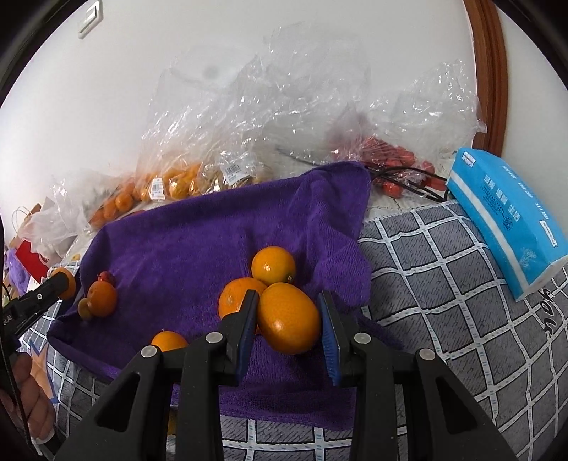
the orange at pixel (288, 319) width (real): 2.9 cm
the small fruit at pixel (166, 340) vs the towel at pixel (172, 256) nearer: the small fruit
